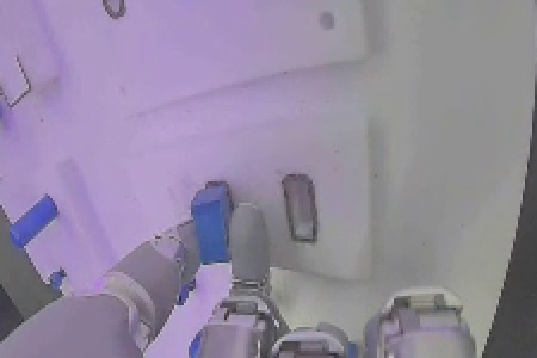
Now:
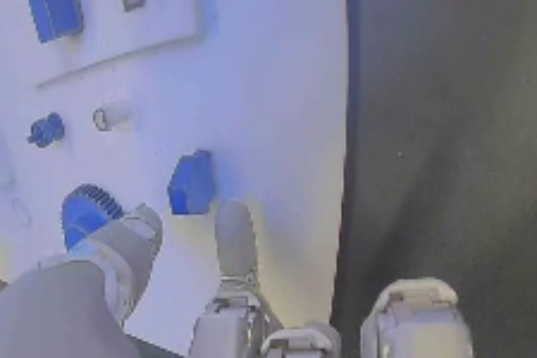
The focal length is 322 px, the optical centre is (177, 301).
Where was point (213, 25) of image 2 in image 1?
[379, 266]
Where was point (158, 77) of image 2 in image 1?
[315, 285]
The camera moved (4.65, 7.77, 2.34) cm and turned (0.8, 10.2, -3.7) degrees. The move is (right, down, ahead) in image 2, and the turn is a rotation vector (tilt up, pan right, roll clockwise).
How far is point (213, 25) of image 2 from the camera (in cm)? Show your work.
Match in image 1: (379, 266)
Lens distortion: too large to triangulate
Estimated depth ~ 10.3 cm
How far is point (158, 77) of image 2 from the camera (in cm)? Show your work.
Match in image 1: (315, 285)
Lens distortion: too large to triangulate
Estimated depth ~ 12.8 cm
